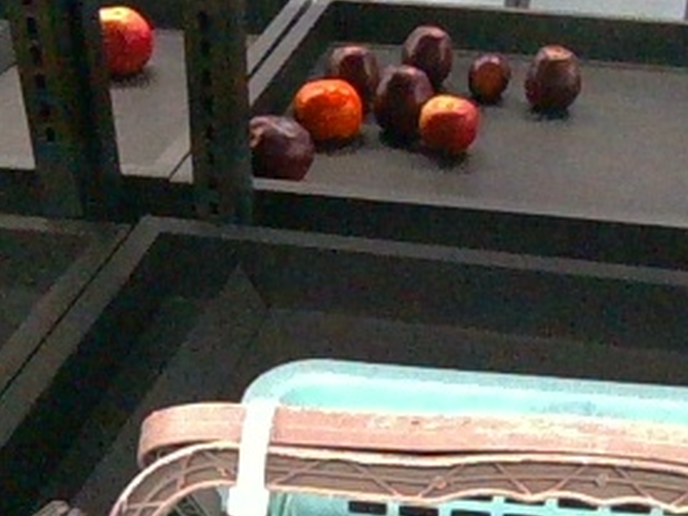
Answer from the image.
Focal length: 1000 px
Estimate the camera's range to the spot at [512, 125]. No need to be exact. Write numbers in words. Answer: fifty-four inches
Range to the handle near [599, 454]? No need to be exact. Write numbers in words. Answer: eleven inches
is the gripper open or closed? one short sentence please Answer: i can't tell, because no gripper fingers are clearly visible in the photo.
How far does the spot at [31, 422] lie from the point of view of this shot? No need to be exact. Write numbers in words. Answer: twenty-eight inches
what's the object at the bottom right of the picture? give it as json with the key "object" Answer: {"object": "plastic basket"}
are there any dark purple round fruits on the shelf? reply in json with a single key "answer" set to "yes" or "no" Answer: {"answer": "yes"}
